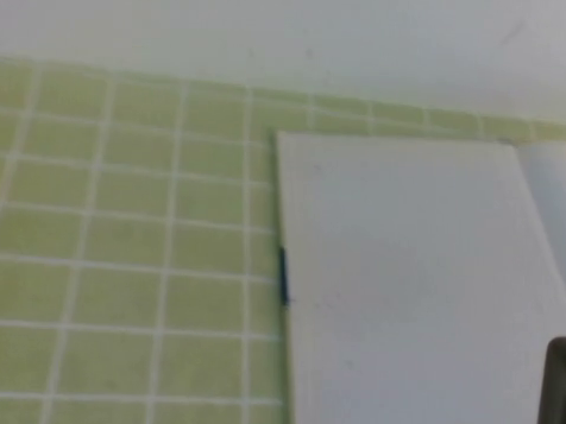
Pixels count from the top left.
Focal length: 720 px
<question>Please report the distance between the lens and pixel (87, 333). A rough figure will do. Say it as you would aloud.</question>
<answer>forty-one centimetres</answer>
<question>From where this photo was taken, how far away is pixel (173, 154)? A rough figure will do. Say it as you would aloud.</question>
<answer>fifty-two centimetres</answer>
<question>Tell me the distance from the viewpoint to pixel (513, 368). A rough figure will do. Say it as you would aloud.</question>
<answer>forty-five centimetres</answer>
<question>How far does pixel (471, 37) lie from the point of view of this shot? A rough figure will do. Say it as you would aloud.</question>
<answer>fifty-three centimetres</answer>
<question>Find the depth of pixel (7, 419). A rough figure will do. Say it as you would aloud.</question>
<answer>thirty-seven centimetres</answer>
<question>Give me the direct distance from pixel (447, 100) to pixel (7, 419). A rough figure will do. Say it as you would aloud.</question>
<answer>forty centimetres</answer>
